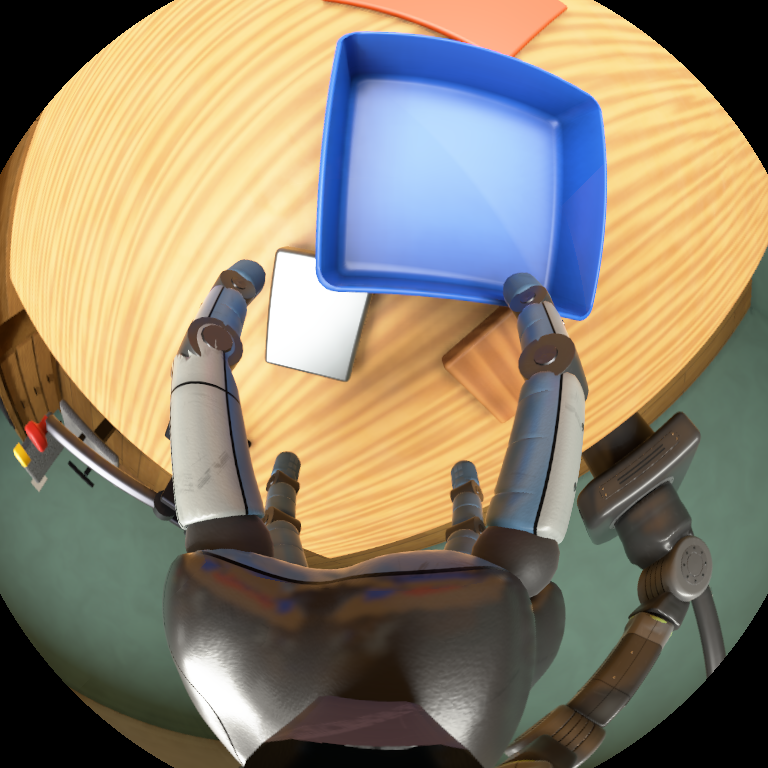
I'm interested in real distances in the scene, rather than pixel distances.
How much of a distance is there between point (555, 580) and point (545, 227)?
2.223 metres

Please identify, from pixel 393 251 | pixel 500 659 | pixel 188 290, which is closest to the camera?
pixel 500 659

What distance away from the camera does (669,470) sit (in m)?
0.231

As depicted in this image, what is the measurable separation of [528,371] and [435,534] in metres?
2.468

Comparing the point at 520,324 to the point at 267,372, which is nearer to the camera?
the point at 520,324

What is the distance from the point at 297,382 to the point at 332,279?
124mm

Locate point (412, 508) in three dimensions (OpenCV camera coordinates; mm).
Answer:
(40, 175, 341)

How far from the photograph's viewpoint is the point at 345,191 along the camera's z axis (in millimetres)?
124

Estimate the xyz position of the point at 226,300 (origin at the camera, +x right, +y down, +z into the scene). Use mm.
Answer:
(-50, -27, 71)

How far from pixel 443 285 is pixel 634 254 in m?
0.202

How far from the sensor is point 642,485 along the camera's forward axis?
25.6 centimetres

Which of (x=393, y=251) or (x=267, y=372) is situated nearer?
(x=393, y=251)

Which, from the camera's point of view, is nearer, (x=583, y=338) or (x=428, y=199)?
(x=428, y=199)

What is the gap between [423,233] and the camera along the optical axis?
138mm

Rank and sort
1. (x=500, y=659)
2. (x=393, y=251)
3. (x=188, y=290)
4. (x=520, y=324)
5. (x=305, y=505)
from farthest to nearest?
(x=305, y=505) → (x=188, y=290) → (x=393, y=251) → (x=520, y=324) → (x=500, y=659)

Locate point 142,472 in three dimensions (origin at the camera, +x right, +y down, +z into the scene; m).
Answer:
(-2.532, 0.928, 1.828)

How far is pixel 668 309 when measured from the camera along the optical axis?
16.1 centimetres

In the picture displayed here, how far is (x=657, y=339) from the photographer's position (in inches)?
7.20

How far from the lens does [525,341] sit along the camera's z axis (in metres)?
0.073

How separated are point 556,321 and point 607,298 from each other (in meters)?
0.187

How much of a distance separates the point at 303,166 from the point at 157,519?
11.422 ft

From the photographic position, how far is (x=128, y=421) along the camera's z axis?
26.7 centimetres

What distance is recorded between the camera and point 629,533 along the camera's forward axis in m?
0.258
